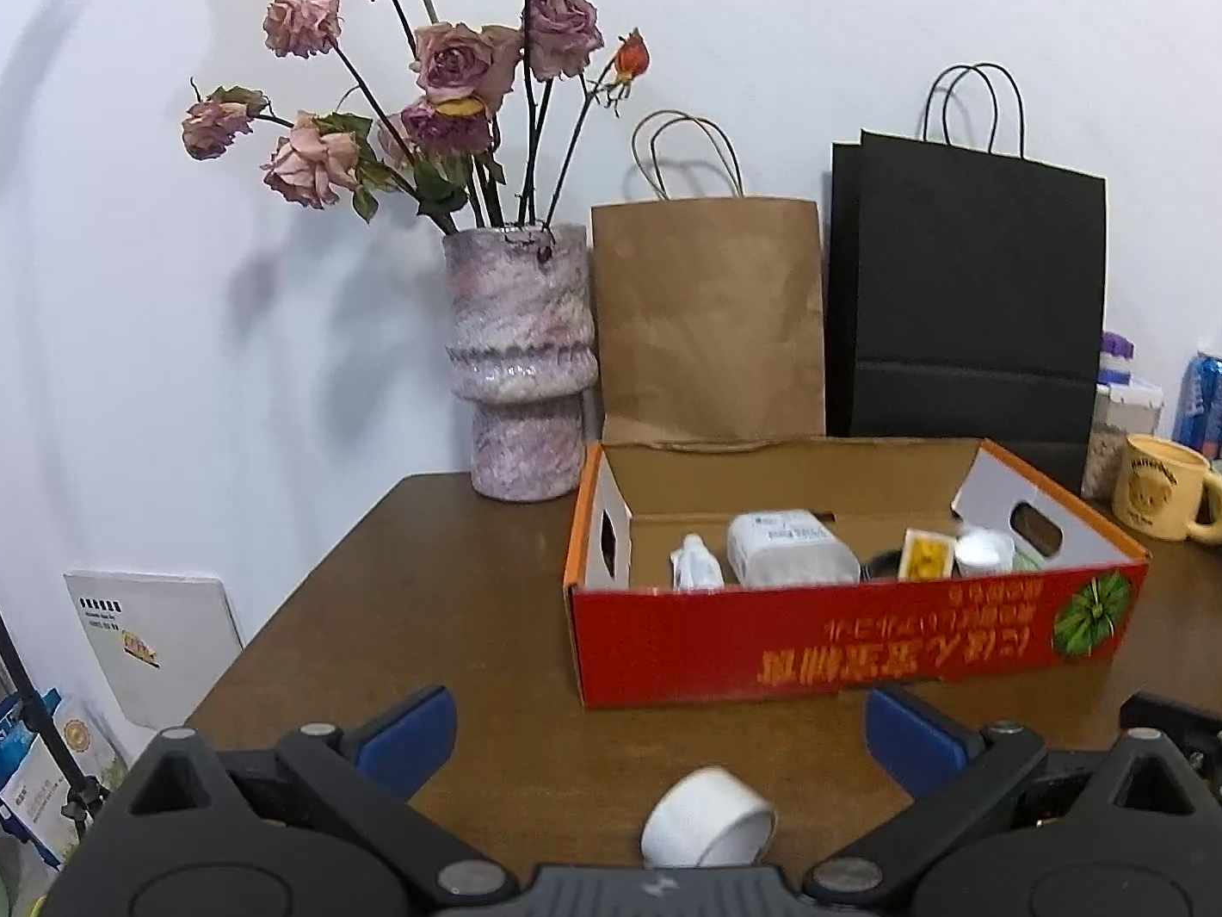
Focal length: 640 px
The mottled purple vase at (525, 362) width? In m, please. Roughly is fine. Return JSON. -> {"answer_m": 0.12}
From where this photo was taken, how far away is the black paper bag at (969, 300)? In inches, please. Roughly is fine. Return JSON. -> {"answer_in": 19}
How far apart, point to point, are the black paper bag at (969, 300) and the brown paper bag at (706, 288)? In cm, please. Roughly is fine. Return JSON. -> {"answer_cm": 23}
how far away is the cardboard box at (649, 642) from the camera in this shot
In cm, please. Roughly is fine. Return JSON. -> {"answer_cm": 29}
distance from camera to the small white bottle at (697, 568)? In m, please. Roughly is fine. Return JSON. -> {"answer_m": 0.39}
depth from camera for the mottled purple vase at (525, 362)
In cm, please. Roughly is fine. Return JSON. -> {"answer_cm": 50}
